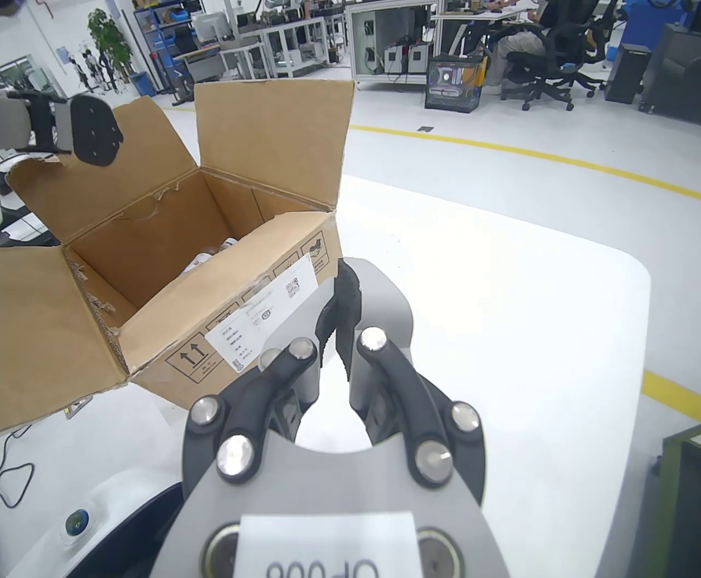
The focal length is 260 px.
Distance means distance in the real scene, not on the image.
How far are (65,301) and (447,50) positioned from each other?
3523 mm

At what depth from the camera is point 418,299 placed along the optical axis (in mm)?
390

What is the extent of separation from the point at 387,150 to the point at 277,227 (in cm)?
209.6

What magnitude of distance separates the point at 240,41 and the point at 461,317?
19.511 ft

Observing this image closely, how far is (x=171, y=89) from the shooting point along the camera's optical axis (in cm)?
469.4

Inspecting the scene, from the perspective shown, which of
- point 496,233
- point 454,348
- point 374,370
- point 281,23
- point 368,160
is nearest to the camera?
point 374,370

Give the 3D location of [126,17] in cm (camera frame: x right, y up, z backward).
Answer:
(-346.8, 439.7, -386.9)

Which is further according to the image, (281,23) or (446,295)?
(281,23)

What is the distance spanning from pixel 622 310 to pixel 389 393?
44.4 centimetres

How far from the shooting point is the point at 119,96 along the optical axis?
4.582 m

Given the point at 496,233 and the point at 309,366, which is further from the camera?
the point at 496,233

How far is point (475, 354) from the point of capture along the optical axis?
0.322m

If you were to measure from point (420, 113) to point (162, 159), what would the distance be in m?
2.787

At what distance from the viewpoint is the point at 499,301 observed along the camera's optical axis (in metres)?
0.364

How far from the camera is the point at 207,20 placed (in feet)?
13.505

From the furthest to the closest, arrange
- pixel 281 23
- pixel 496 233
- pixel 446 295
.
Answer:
pixel 281 23 → pixel 496 233 → pixel 446 295

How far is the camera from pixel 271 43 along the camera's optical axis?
425.6 cm

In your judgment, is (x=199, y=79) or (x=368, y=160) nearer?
(x=368, y=160)

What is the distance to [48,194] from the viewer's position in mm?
318

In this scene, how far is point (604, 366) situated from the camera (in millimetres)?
283

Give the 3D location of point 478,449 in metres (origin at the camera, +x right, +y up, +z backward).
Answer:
(0.036, -0.042, -0.064)

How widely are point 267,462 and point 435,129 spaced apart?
8.782 ft

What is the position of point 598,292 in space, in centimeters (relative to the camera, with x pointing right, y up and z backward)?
(36.9, -1.4, -34.6)
